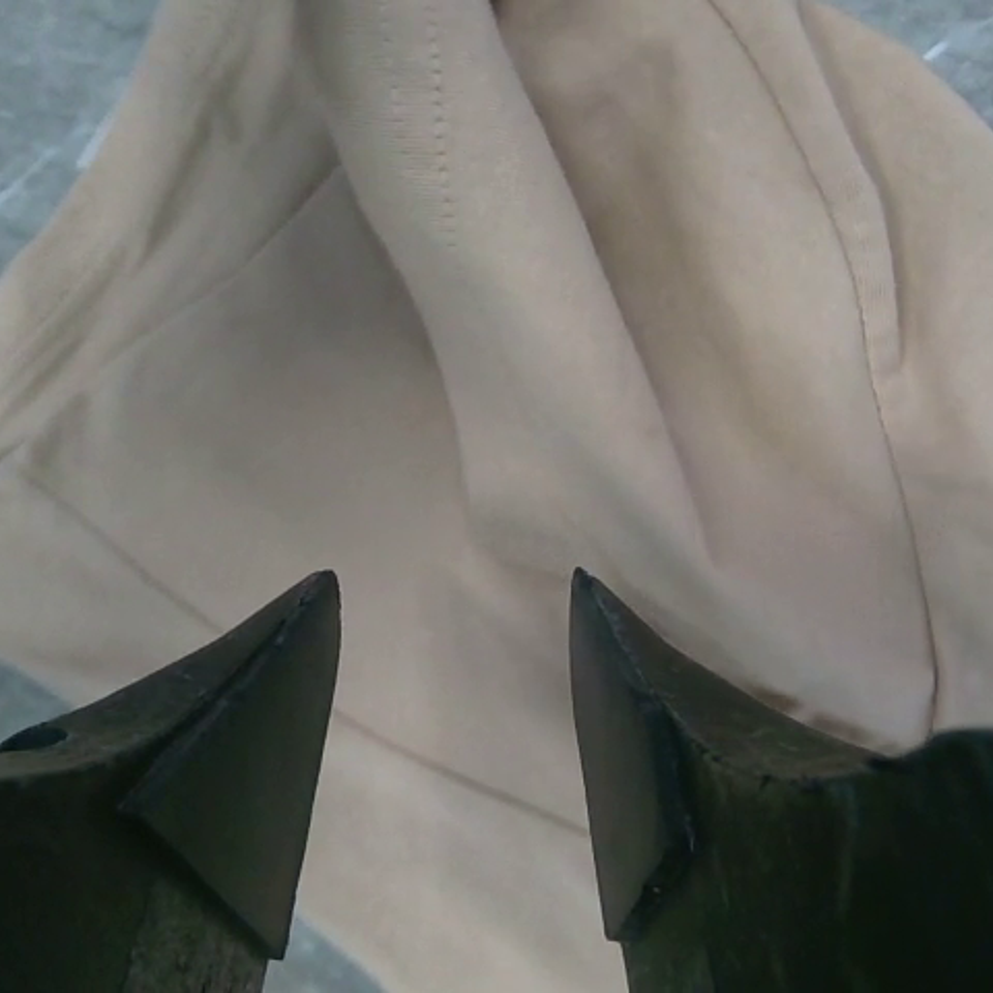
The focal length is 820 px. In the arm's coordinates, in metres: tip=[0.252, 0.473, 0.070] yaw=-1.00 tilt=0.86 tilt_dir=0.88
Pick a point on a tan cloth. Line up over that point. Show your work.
Tan cloth: pixel (433, 301)
Going straight down, the gripper lands at: (529, 555)
Gap right in the image ≈ -0.008 m
Gap up in the image ≈ 0.055 m
Image right, in the arm's axes = (cos(yaw), sin(yaw)) = (cos(-1.00), sin(-1.00)) = (0.540, -0.841)
Image up, in the arm's axes = (-sin(yaw), cos(yaw)) = (0.841, 0.540)
Move = gap right × image right + gap up × image up = -0.008 × (0.540, -0.841) + 0.055 × (0.841, 0.540) = (0.042, 0.036) m
Goal = tip + move = (0.252, 0.473) + (0.042, 0.036) = (0.294, 0.509) m
Distance to move = √(0.042² + 0.036²) = 0.055 m
Lined up before moving (within 0.02 m)? 0.055 ≥ 0.02, so no
